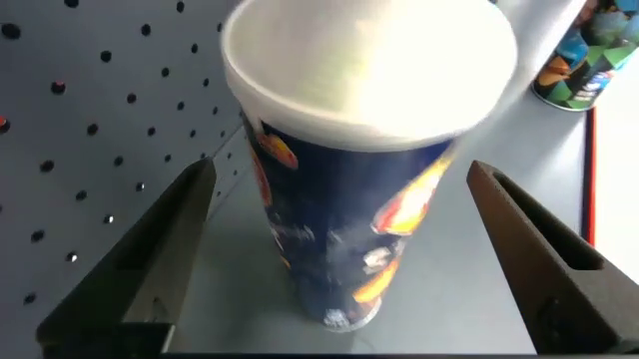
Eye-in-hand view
Which object has the greater depth, the spot at (186, 108) or the blue can @ (348, 219)?
Answer:
The spot at (186, 108)
Which object has the greater depth, the spot at (477, 287) or the spot at (356, 280)?
Answer:
The spot at (477, 287)
Which object has the greater depth, the spot at (339, 280) or the spot at (441, 222)?
Answer:
The spot at (441, 222)
Which object has the greater depth, the spot at (339, 284) or the spot at (488, 342)?
Answer:
The spot at (488, 342)
Report the point-to-point distance between the blue can @ (348, 219) and the spot at (488, 342). Answer in cm. Round it. Spell it out.
Answer:
Nineteen centimetres
Please estimate how far the spot at (477, 287) lies from the spot at (441, 222). Answer in cm. Round it. Spell it out.
Answer:
Six centimetres
